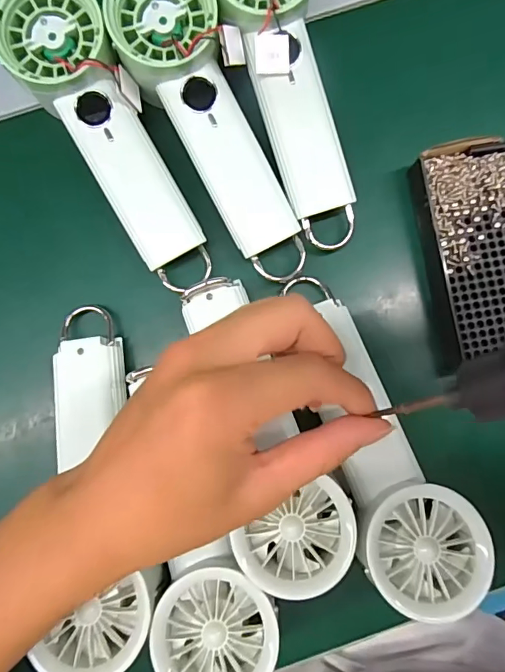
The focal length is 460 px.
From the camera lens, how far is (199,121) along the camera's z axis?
0.898 feet

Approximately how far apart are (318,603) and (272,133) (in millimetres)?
294

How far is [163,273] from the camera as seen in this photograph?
0.956ft

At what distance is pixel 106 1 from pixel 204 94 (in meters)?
0.07

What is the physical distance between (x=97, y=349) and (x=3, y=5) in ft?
0.67

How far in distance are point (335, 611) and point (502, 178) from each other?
0.956ft

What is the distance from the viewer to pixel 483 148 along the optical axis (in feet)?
0.95

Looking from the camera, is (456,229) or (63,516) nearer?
(63,516)

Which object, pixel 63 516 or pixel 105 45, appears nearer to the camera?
pixel 63 516

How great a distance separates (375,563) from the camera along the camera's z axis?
0.24 meters

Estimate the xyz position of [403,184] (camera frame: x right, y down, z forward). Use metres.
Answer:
(0.104, -0.104, 0.310)

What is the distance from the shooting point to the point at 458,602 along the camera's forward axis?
0.761ft

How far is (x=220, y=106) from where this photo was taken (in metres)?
0.27

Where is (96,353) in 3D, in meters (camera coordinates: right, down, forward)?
(-0.094, 0.010, 0.277)

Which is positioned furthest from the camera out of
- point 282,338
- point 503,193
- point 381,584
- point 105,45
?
point 503,193

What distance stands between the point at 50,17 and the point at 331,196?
7.70 inches

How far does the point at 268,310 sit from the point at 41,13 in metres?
0.23

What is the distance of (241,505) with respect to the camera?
0.591 feet

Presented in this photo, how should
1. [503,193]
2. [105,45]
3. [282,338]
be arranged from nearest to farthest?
[282,338] < [105,45] < [503,193]

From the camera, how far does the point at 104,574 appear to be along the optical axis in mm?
184

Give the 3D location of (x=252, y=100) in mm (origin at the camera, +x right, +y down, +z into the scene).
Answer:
(0, -151, 288)

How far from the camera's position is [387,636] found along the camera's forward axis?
374 millimetres
